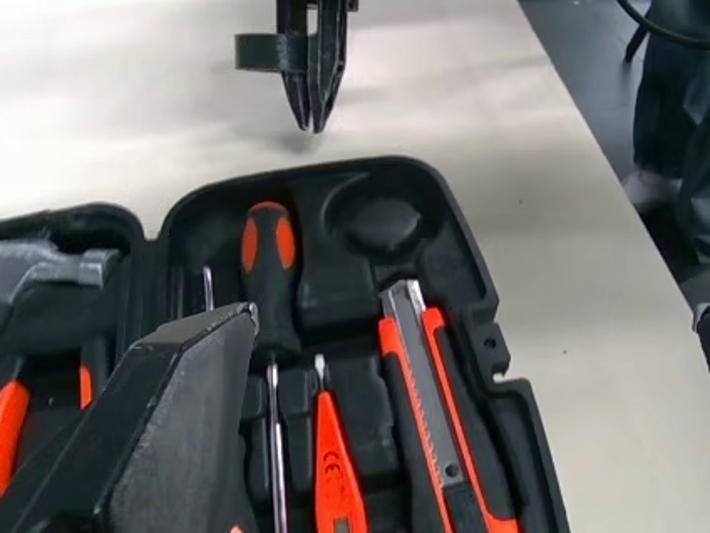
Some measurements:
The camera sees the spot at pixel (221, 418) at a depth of 89 mm.
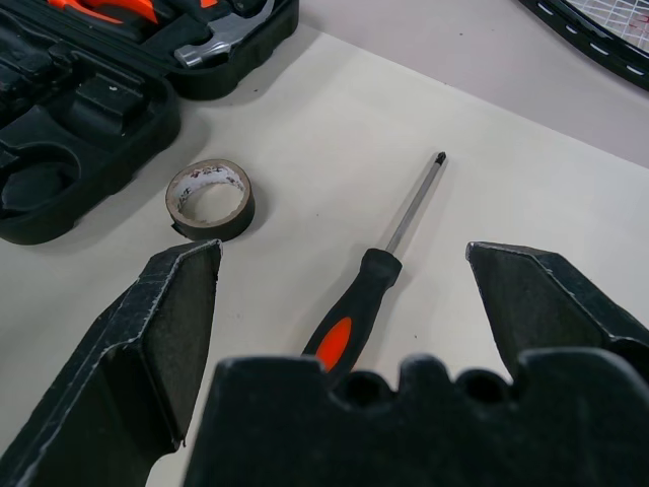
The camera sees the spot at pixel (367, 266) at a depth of 205 mm.
